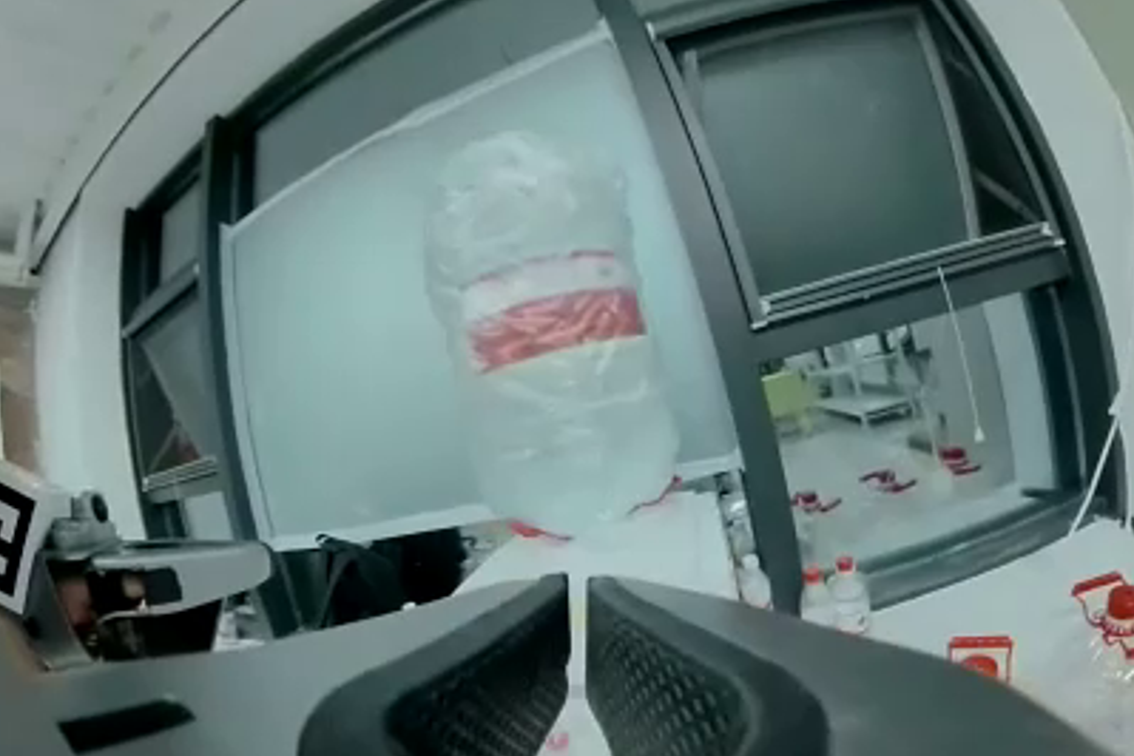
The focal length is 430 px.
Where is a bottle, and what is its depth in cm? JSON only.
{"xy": [527, 240], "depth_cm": 43.7}
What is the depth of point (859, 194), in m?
0.940
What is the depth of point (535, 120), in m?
1.116
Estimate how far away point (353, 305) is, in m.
1.242
